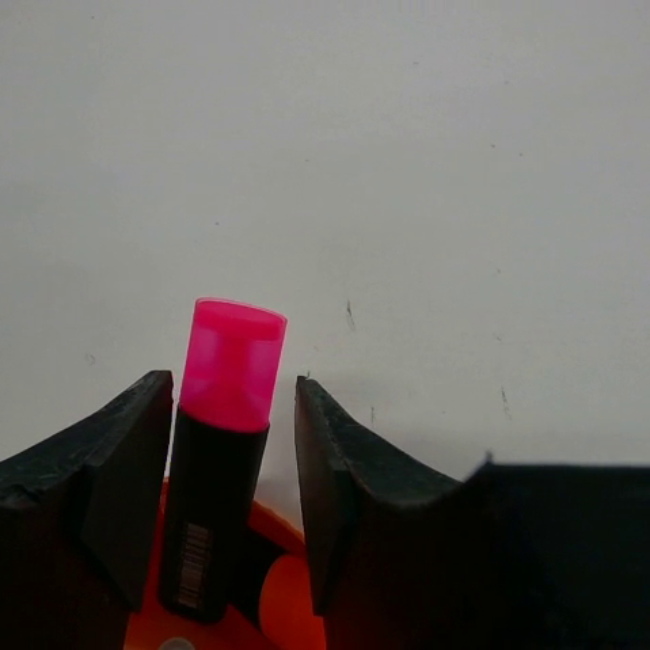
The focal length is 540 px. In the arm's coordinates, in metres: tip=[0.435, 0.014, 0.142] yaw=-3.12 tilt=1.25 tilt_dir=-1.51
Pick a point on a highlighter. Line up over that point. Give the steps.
Highlighter: at (238, 338)
Spot straight below the gripper: (229, 389)
Gap right in the picture ≈ 0.005 m
Gap up in the picture ≈ 0.009 m
Picture right, in the arm's axes = (cos(yaw), sin(yaw)) = (cos(-3.12), sin(-3.12)) = (-1.000, -0.022)
Picture up, in the arm's axes = (-sin(yaw), cos(yaw)) = (0.022, -1.000)
Move = gap right * picture right + gap up * picture up = 0.005 * (-1.000, -0.022) + 0.009 * (0.022, -1.000) = (-0.005, -0.009) m
Target = tip + move = (0.435, 0.014) + (-0.005, -0.009) = (0.430, 0.005) m
Distance to move = sqrt((-0.005)^2 + (-0.009)^2) = 0.010 m
Already lined up (within 0.02 m)? 0.010 < 0.02, so yes
